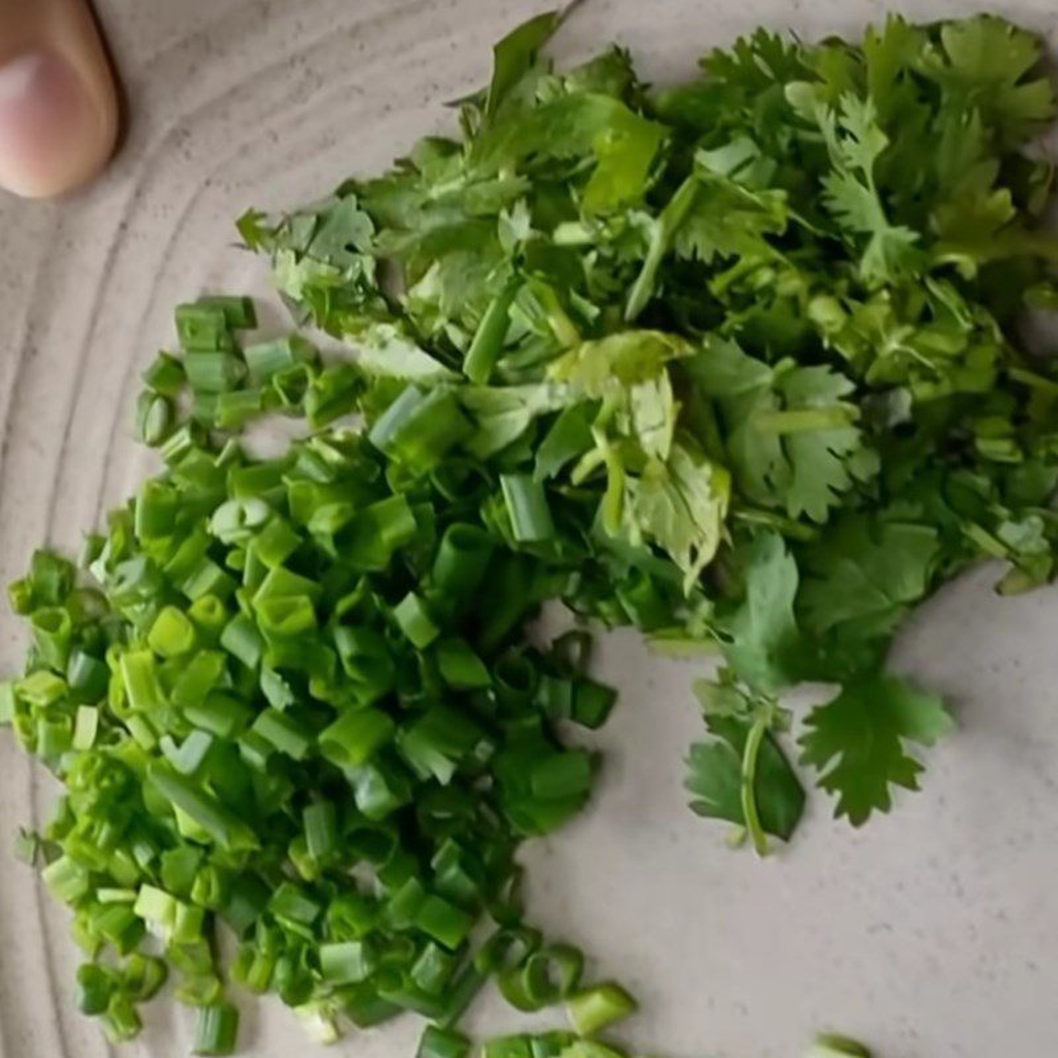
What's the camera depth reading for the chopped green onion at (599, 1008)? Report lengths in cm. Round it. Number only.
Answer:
38
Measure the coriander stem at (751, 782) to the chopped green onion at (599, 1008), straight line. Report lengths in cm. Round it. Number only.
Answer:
4
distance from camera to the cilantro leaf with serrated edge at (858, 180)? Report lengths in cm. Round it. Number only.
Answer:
34
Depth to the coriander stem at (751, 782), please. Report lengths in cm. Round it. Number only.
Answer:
36
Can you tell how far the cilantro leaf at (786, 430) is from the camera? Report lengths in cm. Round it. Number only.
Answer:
34
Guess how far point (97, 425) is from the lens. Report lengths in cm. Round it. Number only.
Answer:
41
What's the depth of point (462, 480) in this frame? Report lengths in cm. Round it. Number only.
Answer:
37
